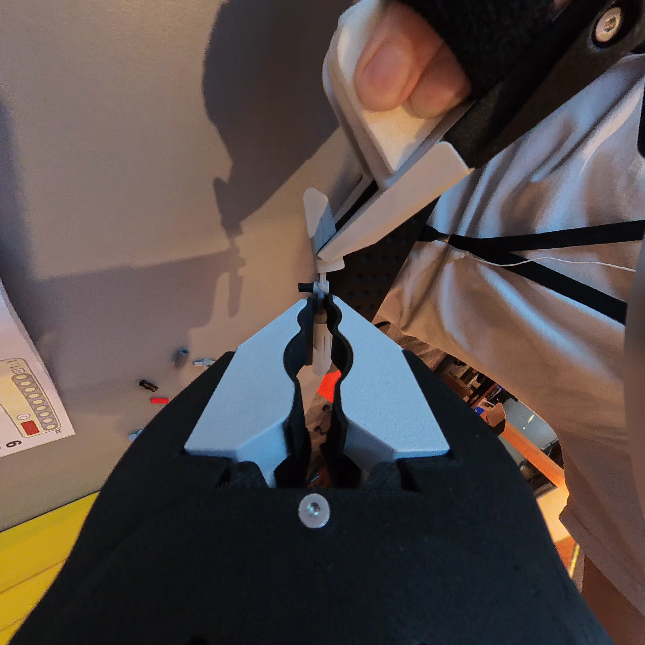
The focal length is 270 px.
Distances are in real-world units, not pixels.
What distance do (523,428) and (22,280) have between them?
520.9 cm

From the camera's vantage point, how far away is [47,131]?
11.4 cm

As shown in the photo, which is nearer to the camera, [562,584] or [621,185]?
[562,584]

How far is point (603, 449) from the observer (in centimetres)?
26.9

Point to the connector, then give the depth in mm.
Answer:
[319,287], 139 mm

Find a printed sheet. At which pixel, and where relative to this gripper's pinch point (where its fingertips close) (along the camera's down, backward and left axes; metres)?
(28, 401), offset (0.066, -0.026, 0.193)

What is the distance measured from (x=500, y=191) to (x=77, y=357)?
1.274ft

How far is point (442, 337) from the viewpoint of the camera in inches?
15.13

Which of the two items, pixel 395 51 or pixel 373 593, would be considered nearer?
pixel 373 593

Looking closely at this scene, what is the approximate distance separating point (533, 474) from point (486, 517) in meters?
5.877

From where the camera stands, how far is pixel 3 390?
163mm

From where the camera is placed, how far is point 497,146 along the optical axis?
81 millimetres

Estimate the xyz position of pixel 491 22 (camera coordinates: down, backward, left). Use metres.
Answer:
(-0.073, -0.066, -0.041)

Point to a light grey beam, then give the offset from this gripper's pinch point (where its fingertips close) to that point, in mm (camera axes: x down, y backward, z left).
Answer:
[321, 345], offset (28, -7, 0)

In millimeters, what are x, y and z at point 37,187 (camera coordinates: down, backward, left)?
(-61, -123, 129)

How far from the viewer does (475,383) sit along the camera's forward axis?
3724 millimetres

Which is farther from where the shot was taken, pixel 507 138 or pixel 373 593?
pixel 507 138

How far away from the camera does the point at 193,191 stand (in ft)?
0.523

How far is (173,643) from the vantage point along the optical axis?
1.46 inches

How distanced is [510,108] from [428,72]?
25mm
